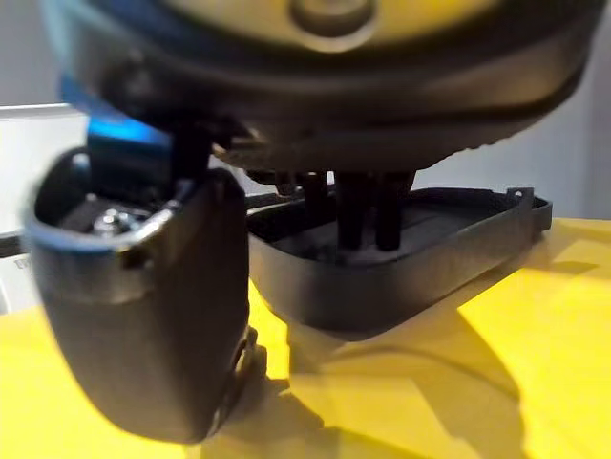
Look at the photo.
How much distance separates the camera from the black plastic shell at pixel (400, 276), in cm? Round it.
14
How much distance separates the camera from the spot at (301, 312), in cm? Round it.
15
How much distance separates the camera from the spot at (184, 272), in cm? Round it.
6
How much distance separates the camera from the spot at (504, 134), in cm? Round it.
7
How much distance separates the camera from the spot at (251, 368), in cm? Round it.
13
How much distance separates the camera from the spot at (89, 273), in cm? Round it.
5
